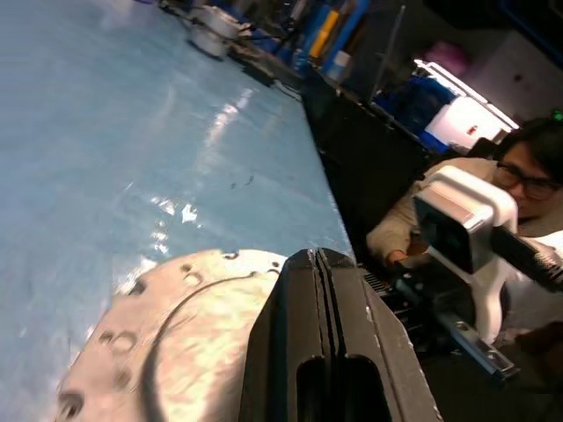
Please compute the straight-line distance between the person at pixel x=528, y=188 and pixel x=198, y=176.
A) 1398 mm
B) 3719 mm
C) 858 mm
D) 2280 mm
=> C
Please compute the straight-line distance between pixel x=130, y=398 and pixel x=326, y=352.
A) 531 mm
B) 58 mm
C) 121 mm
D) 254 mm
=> B
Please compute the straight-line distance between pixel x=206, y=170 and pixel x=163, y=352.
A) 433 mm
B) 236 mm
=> B
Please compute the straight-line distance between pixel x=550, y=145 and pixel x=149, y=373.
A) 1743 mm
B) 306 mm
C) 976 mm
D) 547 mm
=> C
